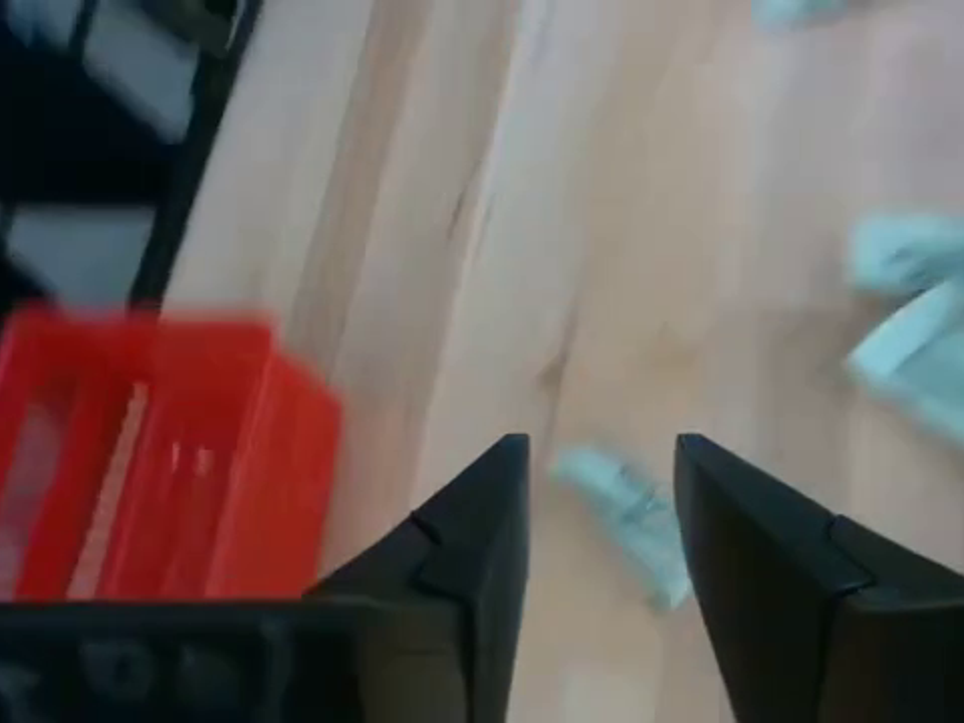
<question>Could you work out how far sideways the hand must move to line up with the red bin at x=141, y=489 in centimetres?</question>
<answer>Left 17.1 cm</answer>
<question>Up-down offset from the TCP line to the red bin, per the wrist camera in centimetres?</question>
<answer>Down 8.1 cm</answer>
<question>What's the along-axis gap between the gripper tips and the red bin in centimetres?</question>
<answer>Roughly 12.2 cm</answer>
